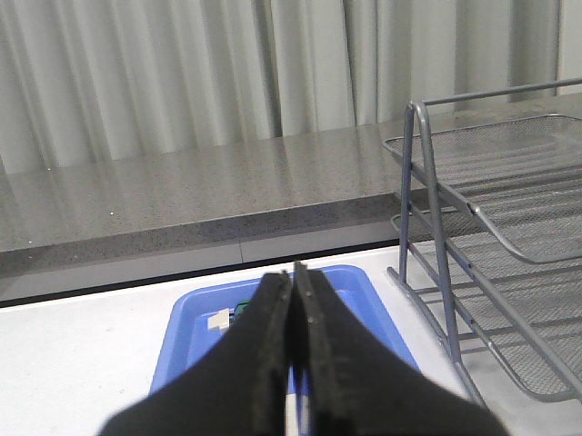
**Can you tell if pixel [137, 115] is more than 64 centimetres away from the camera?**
Yes.

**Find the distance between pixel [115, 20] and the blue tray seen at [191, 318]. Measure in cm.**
That's roughly 95.9 centimetres.

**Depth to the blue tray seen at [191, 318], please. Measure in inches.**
Close to 23.4 inches.

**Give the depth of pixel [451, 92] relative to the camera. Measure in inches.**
The camera is 51.0 inches from pixel [451, 92].

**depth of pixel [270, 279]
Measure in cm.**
Around 11.2 centimetres.

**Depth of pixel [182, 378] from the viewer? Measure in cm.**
6.8 centimetres or so.

